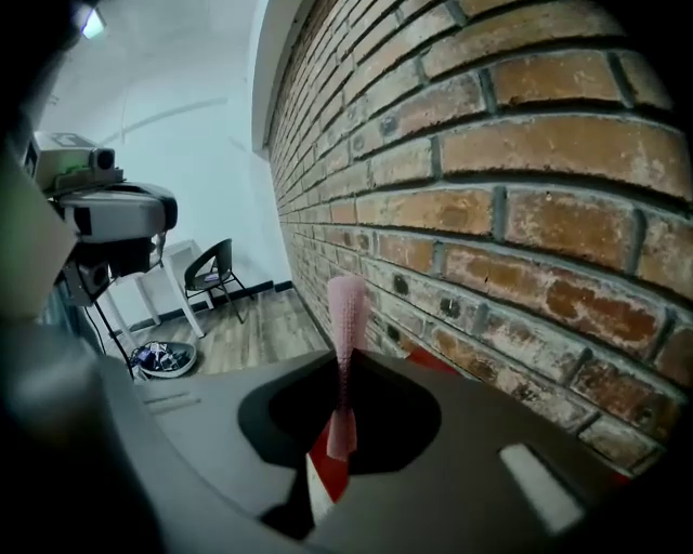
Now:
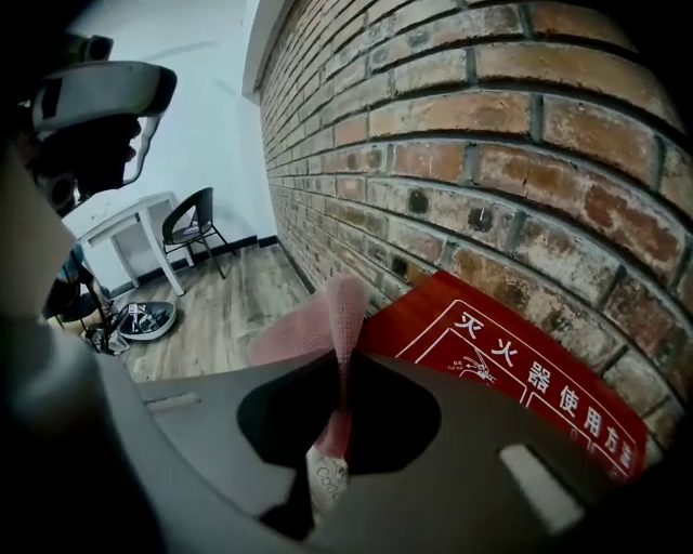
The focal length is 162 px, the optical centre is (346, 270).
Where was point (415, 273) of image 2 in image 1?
[405, 340]
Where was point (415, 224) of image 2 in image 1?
[400, 302]
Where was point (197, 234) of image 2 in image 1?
[217, 281]
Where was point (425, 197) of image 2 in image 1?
[405, 282]
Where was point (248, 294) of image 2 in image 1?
[265, 340]
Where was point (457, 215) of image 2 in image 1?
[431, 302]
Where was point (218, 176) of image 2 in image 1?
[235, 226]
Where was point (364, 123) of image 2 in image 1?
[352, 209]
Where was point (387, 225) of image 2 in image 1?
[379, 298]
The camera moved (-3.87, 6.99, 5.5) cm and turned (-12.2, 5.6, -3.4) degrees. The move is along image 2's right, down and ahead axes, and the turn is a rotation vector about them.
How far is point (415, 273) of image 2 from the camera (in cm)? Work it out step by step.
Same point in image 1: (405, 340)
Lens distortion: small
With the camera's turn undone = (405, 340) rotated by (12.2, -5.6, 3.4) degrees = (382, 303)
Parallax in x = 382 - 415 = -33 px
Pixels from centre = 382 - 346 = 36 px
Depth = (focal length * move right - pixels from centre * move ahead) / parallax = (162 * (-3.87) - 36 * 5.5) / (-33) = (-626.94 - 198) / (-33) = -824.94 / (-33) = 25.0 cm
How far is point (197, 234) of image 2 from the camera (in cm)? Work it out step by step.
Same point in image 1: (217, 281)
Lens distortion: too large to triangulate
Estimated depth ≈ 97.9 cm
